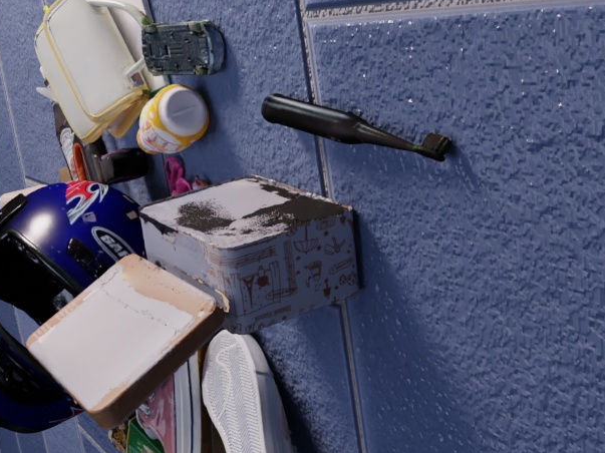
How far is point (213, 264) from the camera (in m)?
0.728
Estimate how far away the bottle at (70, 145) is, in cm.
128.4
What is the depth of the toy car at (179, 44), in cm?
92.2
